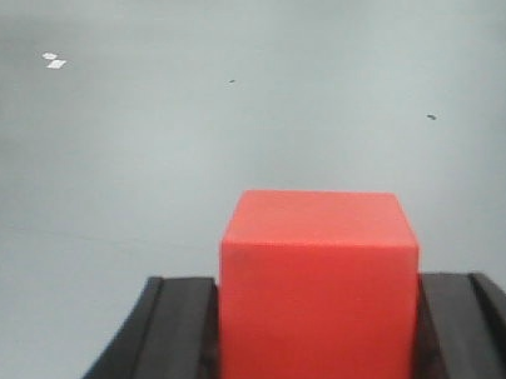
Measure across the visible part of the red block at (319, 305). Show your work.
Real size ≈ 3.4 cm
Opposite edges: (220, 303), (415, 308)
Apparent size = √((415 − 220)² + (308 − 303)²) = 195 px
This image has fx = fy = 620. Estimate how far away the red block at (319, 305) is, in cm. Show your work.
Depth = focal length × real size ÷ apparent size = 620 × 3.4 ÷ 195 = 10.8 cm
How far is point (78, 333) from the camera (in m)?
1.30
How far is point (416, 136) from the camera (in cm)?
194.0
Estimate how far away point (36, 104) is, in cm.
206.1
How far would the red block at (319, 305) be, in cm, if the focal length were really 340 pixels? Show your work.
Depth = focal length × real size ÷ apparent size = 340 × 3.4 ÷ 195 = 5.9 cm
